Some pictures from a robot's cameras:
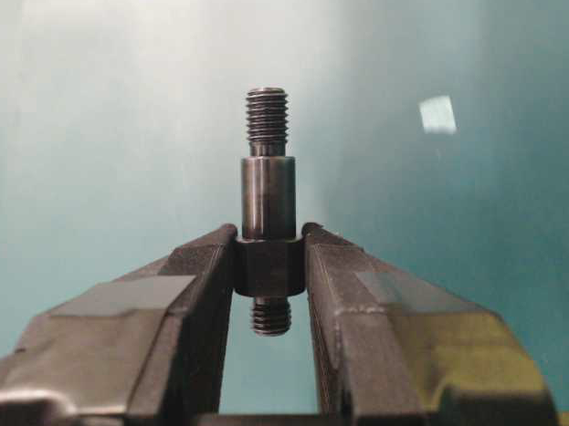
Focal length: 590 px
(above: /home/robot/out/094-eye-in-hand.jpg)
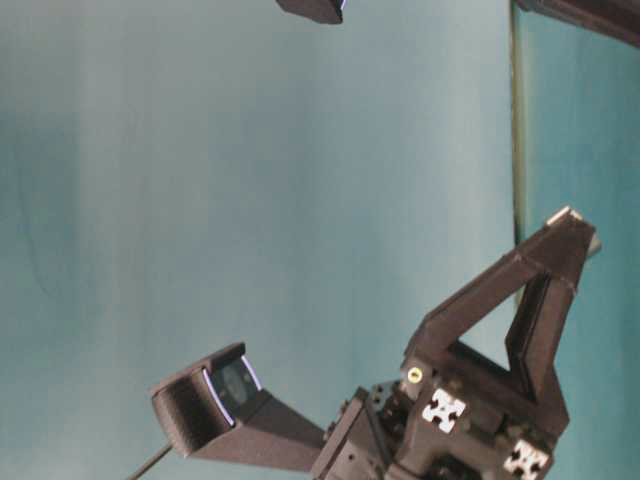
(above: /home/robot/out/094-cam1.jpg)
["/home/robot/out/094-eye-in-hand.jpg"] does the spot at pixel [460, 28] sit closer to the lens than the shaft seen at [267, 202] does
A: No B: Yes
A
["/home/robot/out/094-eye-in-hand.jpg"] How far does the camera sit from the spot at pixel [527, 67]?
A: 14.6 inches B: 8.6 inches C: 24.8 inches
B
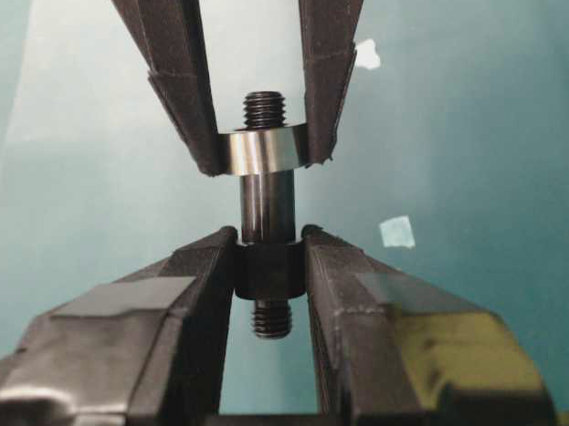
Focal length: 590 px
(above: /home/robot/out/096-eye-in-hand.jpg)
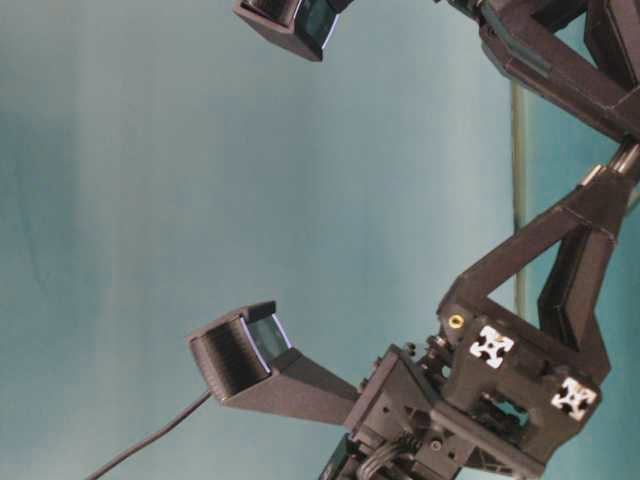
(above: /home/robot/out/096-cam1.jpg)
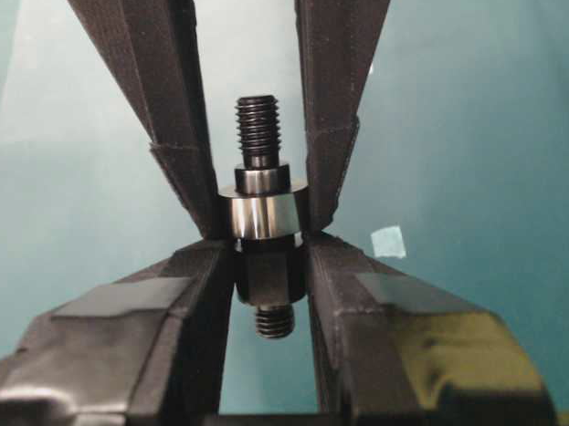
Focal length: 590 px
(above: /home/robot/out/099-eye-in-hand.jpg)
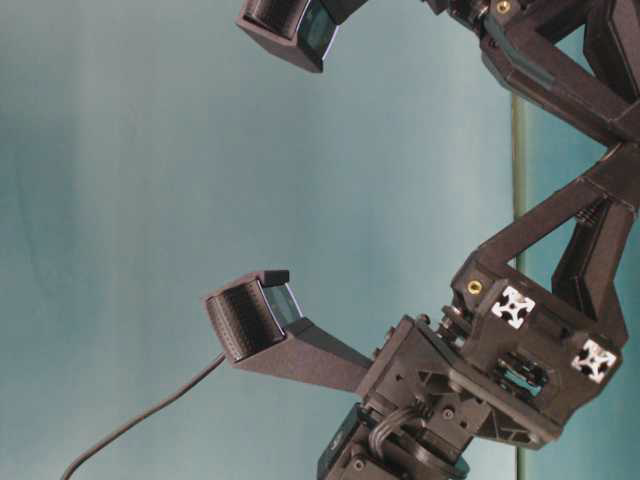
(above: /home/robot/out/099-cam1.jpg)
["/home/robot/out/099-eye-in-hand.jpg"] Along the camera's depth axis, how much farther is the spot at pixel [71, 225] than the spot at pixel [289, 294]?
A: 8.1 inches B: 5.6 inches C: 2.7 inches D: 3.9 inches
D
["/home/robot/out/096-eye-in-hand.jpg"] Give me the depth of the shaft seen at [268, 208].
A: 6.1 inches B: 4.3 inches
A
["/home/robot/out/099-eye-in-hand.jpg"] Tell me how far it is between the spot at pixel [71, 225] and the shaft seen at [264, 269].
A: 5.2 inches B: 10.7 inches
A
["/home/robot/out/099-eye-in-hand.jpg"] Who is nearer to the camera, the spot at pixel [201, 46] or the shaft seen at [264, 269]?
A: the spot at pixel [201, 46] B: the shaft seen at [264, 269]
B
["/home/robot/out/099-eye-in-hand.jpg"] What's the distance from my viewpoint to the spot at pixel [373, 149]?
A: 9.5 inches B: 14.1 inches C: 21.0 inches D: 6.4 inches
A
